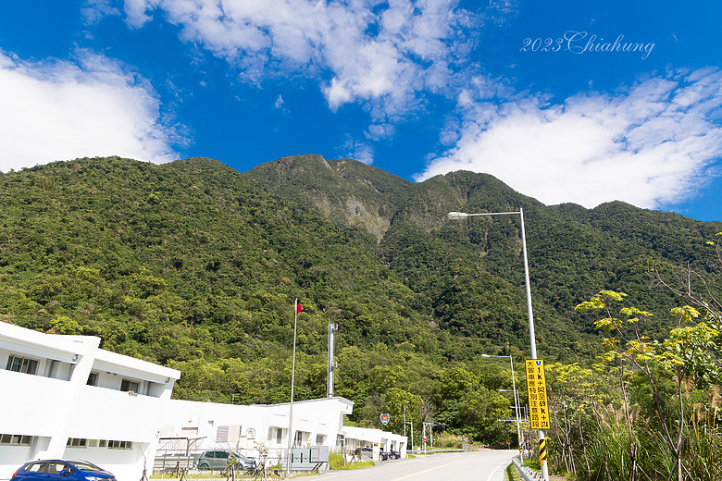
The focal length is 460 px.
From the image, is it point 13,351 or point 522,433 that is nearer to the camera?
point 13,351

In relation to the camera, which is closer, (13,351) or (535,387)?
(535,387)

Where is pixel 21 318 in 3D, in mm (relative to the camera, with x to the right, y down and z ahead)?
(-45754, 10549, 61906)

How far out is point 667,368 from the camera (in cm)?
984

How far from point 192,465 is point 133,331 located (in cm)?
5067

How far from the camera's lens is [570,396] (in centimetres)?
2406

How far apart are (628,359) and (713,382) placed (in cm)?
460

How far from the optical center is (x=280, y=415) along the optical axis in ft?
122

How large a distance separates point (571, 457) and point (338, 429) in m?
33.6

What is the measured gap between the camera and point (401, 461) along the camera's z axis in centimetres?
4659

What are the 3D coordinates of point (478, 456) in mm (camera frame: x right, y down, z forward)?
(13185, 24338, 51688)

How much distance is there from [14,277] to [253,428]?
6375 cm

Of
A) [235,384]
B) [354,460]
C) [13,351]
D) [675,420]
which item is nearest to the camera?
[675,420]

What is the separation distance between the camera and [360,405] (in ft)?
256

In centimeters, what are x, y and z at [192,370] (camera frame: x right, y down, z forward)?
(-2455, 1900, 6706)

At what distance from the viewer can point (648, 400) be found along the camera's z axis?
9.75 meters

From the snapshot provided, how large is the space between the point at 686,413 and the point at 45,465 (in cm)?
1744

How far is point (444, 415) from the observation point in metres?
79.5

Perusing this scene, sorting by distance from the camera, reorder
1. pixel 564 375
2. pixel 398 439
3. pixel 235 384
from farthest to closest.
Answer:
pixel 235 384, pixel 398 439, pixel 564 375

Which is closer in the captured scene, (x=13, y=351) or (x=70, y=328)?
(x=13, y=351)

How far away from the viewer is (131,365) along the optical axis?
2347 cm

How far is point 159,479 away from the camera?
23.2m

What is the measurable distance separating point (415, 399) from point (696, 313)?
6610cm
